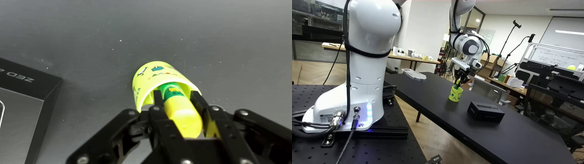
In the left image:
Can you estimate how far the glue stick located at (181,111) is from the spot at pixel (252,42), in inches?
10.2 inches
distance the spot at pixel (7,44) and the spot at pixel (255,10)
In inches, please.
15.5 inches
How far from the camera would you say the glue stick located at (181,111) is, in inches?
5.2 inches
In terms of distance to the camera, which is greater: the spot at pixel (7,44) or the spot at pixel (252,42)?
the spot at pixel (252,42)
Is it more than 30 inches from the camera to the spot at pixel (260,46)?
no
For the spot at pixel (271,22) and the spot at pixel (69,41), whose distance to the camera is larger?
the spot at pixel (271,22)
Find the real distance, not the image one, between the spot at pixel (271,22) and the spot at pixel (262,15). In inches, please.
1.0 inches
